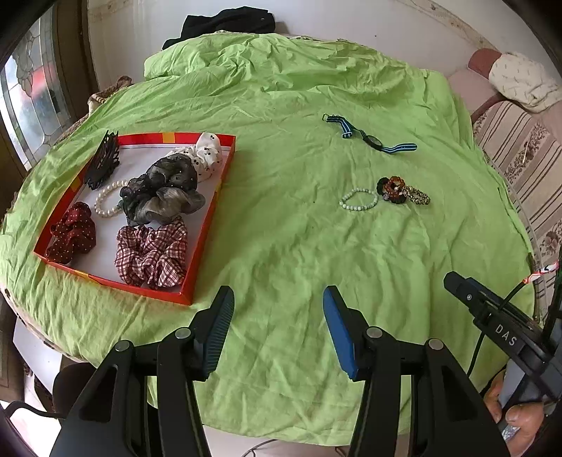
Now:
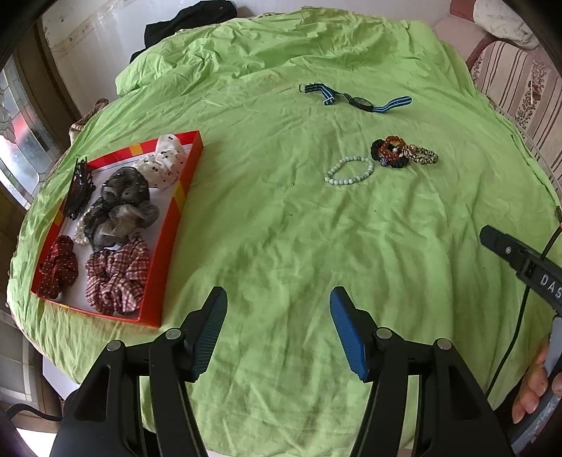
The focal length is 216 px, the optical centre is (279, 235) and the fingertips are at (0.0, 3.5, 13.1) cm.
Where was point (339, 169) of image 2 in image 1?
[350, 197]
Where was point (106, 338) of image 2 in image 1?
[126, 312]
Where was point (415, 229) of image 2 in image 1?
[404, 254]
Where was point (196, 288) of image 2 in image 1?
[233, 274]
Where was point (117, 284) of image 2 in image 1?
[158, 259]
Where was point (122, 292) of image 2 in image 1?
[164, 267]
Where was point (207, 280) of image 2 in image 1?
[243, 269]
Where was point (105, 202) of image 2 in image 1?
[147, 181]
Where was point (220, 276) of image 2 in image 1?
[255, 267]
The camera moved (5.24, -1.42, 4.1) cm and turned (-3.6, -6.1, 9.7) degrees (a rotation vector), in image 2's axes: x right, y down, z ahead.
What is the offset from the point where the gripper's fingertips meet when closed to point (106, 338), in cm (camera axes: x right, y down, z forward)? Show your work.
Match in image 1: (126, 312)
Lens distortion: too large to triangulate
Estimated depth ≈ 14.3 cm
Right of the camera ≈ -17.0 cm
Down from the camera ≈ 10.2 cm
Offset = (right, down, depth) − fingertips = (-17.0, 10.2, 14.3) − (0.0, 3.5, 13.1) = (-17.0, 6.7, 1.2) cm
Between the fingers? no
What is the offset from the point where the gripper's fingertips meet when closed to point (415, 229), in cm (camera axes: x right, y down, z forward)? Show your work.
Match in image 1: (404, 254)
Lens distortion: too large to triangulate
Estimated depth ≈ 18.7 cm
Right of the camera ≈ 13.6 cm
Down from the camera ≈ -0.6 cm
Offset = (right, down, depth) − fingertips = (13.6, -0.6, 18.7) − (0.0, 3.5, 13.1) = (13.6, -4.1, 5.6) cm
Between the fingers? no
